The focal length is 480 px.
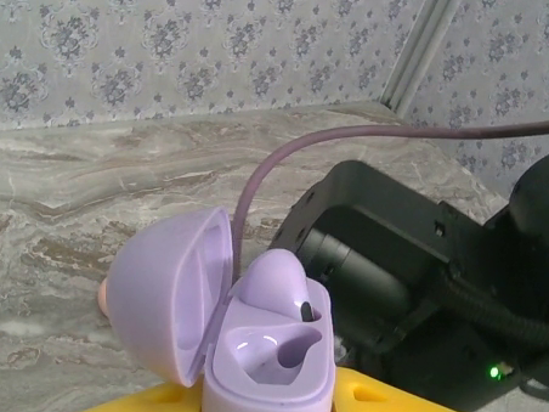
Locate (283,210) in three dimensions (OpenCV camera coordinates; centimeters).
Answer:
(1.0, 0.6, 55.7)

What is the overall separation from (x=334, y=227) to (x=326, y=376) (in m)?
0.116

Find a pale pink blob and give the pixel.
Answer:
(102, 293)

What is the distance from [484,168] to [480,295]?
0.721m

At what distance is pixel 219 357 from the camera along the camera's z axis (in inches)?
2.89

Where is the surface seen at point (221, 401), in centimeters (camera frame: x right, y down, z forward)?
(-0.8, 2.8, 6.7)

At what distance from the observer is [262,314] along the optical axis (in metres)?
0.087

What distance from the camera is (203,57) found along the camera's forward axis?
64.7 centimetres

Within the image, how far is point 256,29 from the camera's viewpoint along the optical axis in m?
0.669

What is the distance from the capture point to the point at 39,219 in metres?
0.442

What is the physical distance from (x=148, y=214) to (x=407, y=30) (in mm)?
612

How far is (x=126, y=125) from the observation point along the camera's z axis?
600 mm

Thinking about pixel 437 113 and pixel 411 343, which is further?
pixel 437 113

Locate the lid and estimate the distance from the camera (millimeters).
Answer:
(174, 292), 67 millimeters

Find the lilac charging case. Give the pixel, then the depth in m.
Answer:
(265, 407), 0.066 m

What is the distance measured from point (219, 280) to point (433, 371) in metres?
0.149

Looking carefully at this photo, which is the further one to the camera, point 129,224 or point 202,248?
point 129,224

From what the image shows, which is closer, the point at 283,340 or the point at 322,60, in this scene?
the point at 283,340

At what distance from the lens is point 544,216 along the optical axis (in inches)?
7.14

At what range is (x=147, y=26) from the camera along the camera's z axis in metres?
0.574
